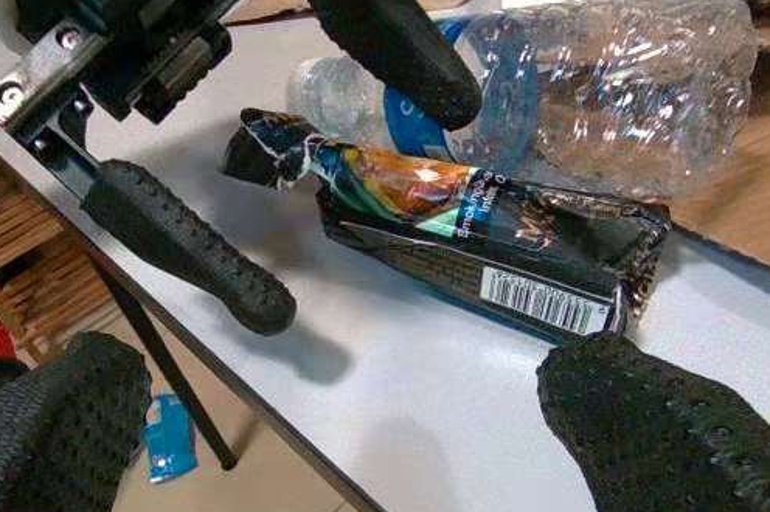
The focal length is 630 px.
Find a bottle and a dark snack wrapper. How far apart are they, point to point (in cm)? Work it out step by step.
Bottle: pixel (618, 96), depth ≈ 15.6 cm
Dark snack wrapper: pixel (553, 259), depth ≈ 15.2 cm
Difference across the image ≈ 4.5 cm
Depth difference = 15.6 - 15.2 = 0.4 cm
Distance = √(difference across the image² + depth difference²) = √(4.5² + 0.4²) = 4.5 cm
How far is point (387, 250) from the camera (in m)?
0.182
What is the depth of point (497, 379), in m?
0.153
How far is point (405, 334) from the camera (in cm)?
17.2
